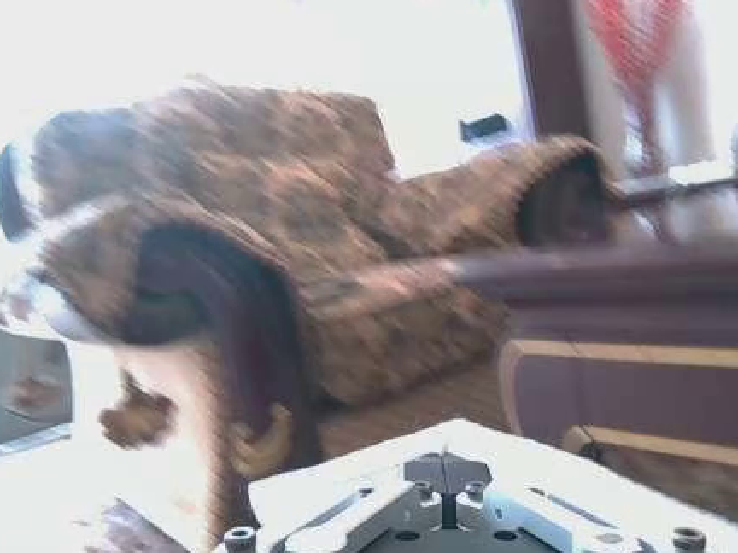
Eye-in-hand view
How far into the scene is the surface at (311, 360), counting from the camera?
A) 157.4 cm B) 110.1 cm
B) 110.1 cm
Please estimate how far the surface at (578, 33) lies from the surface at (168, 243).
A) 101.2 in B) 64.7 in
A) 101.2 in
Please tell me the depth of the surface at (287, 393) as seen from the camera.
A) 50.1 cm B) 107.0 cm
B) 107.0 cm
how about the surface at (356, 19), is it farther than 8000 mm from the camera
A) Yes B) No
B) No
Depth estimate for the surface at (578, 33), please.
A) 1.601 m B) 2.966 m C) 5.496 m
B) 2.966 m
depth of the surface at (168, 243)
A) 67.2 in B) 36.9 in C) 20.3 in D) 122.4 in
B) 36.9 in
